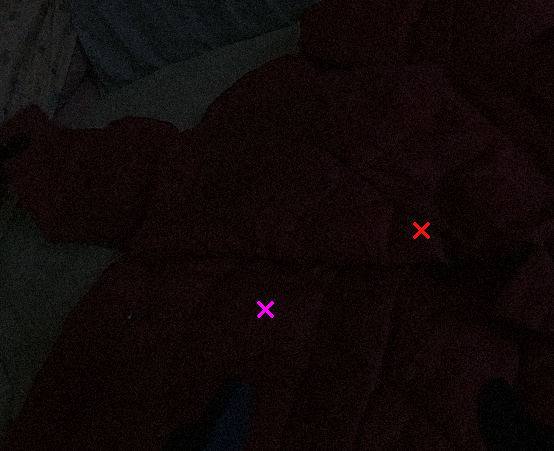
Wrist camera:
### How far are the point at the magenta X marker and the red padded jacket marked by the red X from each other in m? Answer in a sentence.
I get 0.092 m.

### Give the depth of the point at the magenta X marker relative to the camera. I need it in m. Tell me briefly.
Around 0.221 m.

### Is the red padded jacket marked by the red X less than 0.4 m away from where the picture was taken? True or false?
True

